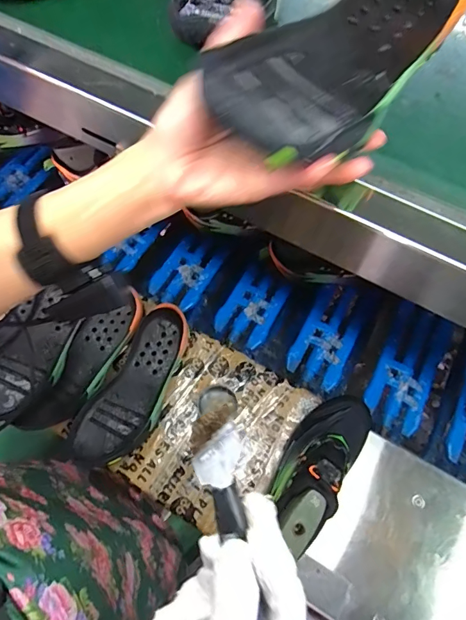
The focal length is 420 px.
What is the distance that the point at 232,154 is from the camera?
290 mm

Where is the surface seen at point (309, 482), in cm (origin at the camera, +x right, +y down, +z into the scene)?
(8.9, 20.0, 50.3)

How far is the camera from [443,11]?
29.4 cm

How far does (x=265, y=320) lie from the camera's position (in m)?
0.73

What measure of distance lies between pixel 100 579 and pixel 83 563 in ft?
0.11

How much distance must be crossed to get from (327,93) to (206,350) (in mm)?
468

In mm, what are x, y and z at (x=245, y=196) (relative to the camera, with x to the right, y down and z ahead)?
(9, -81, 291)

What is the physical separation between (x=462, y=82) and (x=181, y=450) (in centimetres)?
57.3

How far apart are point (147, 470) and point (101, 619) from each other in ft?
0.71

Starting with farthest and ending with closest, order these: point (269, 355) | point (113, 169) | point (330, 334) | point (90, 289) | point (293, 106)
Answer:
point (269, 355)
point (330, 334)
point (90, 289)
point (113, 169)
point (293, 106)

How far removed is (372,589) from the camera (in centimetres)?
56.6

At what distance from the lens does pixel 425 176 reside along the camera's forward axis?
0.36m

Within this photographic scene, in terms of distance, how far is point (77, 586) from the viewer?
0.39 metres

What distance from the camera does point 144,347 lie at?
2.149 ft

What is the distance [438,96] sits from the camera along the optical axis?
15.56 inches

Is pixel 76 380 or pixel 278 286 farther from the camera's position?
pixel 278 286

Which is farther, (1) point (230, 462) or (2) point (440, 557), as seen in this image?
(2) point (440, 557)

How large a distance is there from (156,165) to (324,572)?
1.809 feet

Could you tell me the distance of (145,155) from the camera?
290 mm

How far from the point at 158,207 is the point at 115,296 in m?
0.09

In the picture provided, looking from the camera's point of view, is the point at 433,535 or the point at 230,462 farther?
the point at 433,535

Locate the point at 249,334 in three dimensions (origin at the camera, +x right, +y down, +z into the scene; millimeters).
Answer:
(28, 41, 727)

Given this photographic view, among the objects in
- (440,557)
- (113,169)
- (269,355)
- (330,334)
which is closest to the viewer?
(113,169)
